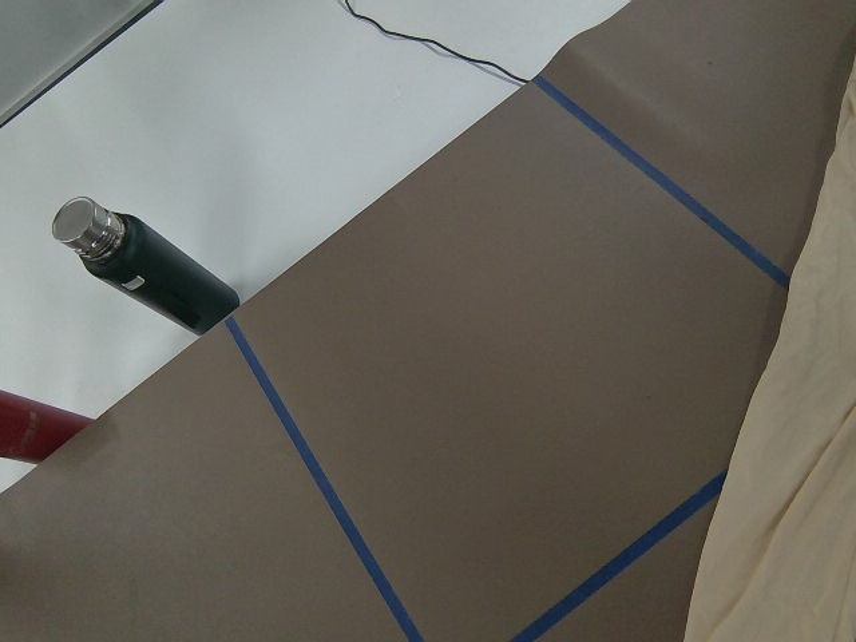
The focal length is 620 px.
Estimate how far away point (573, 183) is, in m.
0.58
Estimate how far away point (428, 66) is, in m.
0.83
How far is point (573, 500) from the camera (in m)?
0.48
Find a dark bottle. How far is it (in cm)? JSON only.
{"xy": [117, 246], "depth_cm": 58.5}
